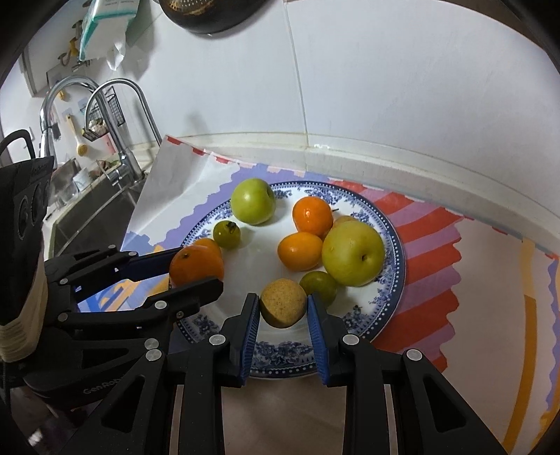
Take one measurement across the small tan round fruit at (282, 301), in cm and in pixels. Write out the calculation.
Actual size ≈ 2.7 cm
Edge pixels: (272, 281), (294, 324)
Size in the image = √((294 − 272)² + (324 − 281)²) = 48 px
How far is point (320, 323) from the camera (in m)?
0.090
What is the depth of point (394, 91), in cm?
15.8
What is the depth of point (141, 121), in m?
0.451
